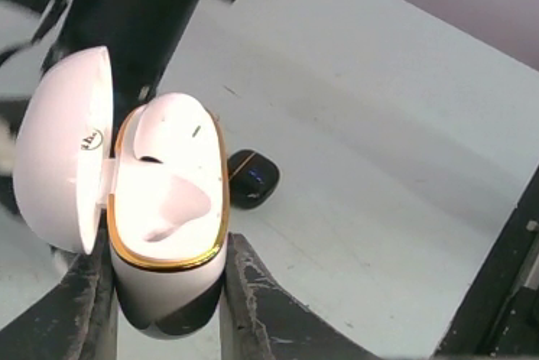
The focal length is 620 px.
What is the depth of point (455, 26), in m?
0.800
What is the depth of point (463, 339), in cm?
45.6
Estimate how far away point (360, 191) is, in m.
0.531
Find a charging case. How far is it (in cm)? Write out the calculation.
Pixel: (153, 178)
Edge pixels: (35, 91), (223, 266)
Apparent span = sqrt((223 - 35)^2 + (266 - 91)^2) = 257 px
Real span ≈ 4.8 cm
Distance from the camera = focal length * real span / apparent span = 620 * 4.8 / 257 = 11.6 cm
